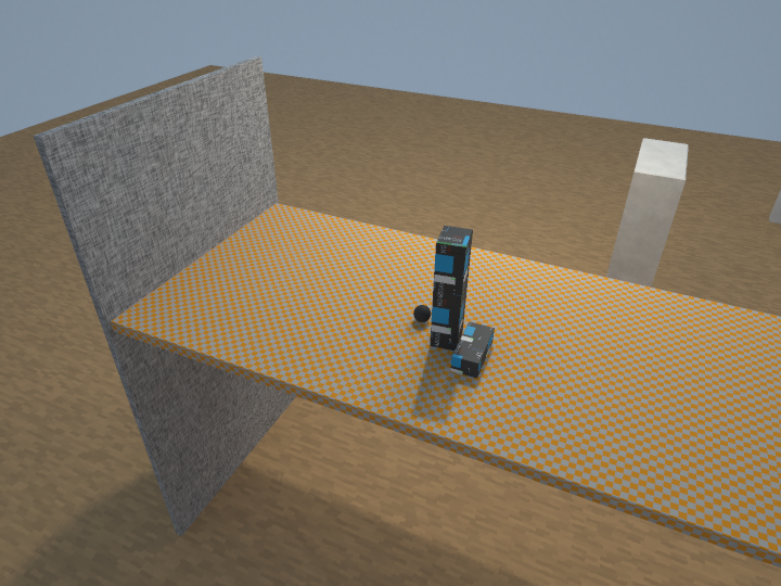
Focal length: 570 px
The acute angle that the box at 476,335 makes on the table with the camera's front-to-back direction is 22°.
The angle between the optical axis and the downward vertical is 55°.
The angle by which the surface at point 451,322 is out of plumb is 0°.
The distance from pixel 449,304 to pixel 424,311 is 12.9 cm.
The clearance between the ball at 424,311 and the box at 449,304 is 1.9 cm.
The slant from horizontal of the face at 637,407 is 0°.
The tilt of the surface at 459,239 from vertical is 90°.
